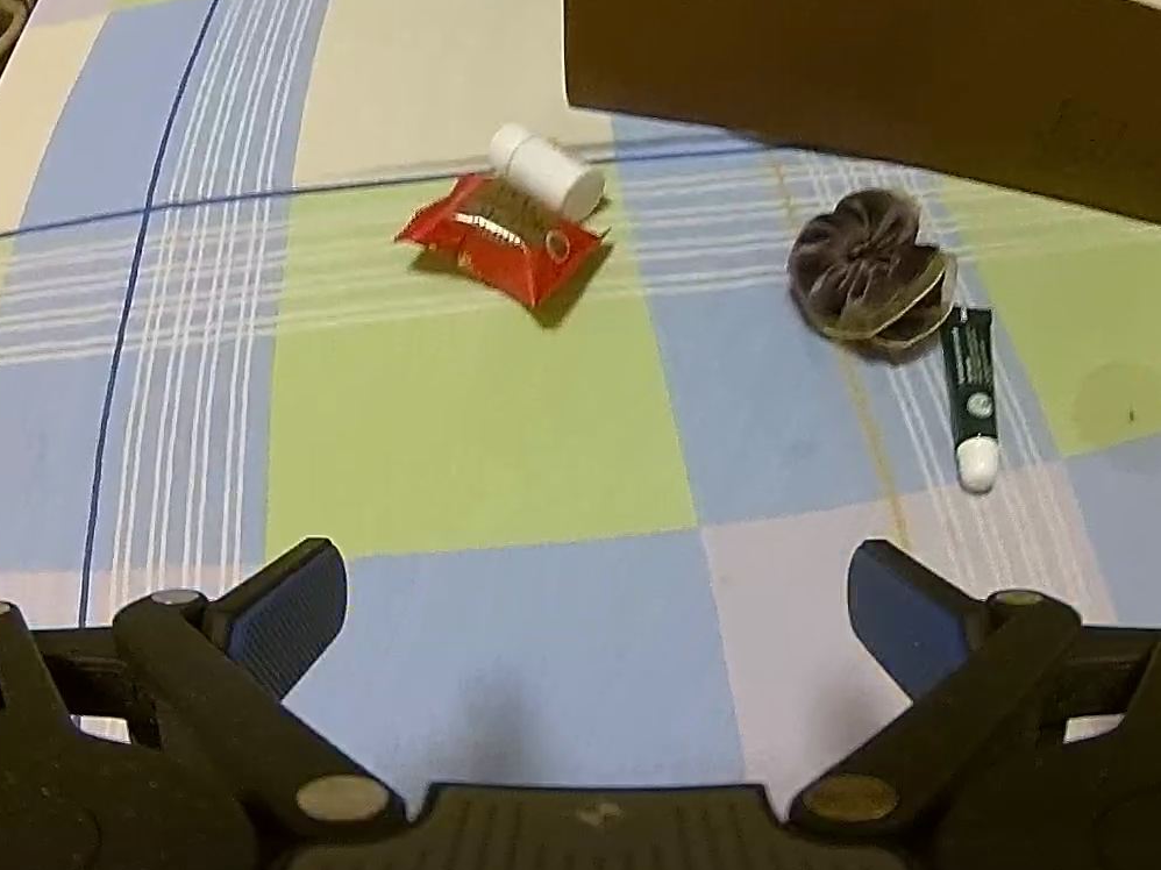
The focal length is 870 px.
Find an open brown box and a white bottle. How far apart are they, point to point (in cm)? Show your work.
Open brown box: at (907, 64), depth: about 33.0 cm
White bottle: at (546, 168), depth: about 34.5 cm
Difference across the image: about 15.5 cm
Depth difference = 34.5 - 33.0 = 1.5 cm
Straight-line distance = sqrt(difference across the image^2 + depth difference^2) = sqrt(15.5^2 + 1.5^2) = 15.6 cm
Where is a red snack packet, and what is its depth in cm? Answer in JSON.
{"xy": [501, 243], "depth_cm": 32.2}
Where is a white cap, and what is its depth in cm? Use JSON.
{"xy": [978, 465], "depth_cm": 28.3}
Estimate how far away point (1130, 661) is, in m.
0.08
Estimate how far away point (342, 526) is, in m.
0.28
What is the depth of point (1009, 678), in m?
0.08
